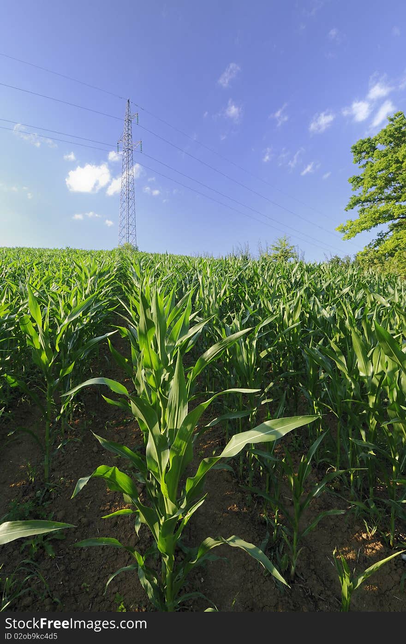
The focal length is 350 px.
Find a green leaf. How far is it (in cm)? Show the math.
Location: (100, 381)
Edge pixels: (62, 394), (123, 385)
Apparent size = sqrt((123 - 62)**2 + (394 - 385)**2) = 62 px
Real size ~ 22.7 cm
Distance from the camera = focal length * real size / apparent size = 350 * 22.7 / 62 = 128.1 cm
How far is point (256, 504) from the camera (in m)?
1.658
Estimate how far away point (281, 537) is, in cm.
147.2
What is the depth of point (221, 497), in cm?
168.4
